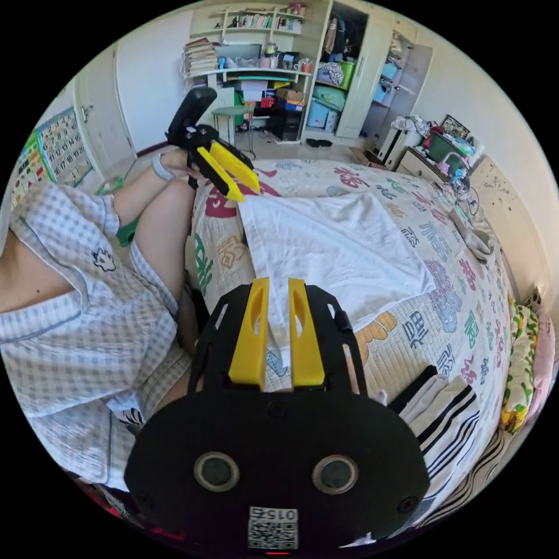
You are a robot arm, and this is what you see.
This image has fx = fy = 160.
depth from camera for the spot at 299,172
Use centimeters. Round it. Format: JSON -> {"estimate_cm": 41}
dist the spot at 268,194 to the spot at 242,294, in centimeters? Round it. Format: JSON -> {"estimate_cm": 32}
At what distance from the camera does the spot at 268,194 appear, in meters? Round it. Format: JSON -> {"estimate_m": 0.34}
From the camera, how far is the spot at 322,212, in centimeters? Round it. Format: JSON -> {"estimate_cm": 32}
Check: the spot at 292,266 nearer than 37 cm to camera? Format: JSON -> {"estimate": true}
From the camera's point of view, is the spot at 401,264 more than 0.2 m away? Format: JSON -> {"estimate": true}
